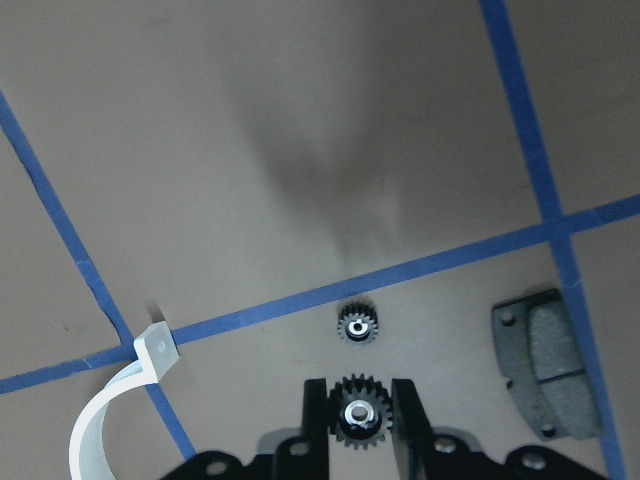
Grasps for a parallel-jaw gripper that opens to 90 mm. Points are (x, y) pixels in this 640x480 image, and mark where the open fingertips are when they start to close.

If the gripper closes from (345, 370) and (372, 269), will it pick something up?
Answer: Yes

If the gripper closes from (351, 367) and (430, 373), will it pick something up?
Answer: No

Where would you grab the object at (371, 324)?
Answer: [[317, 320], [399, 323]]

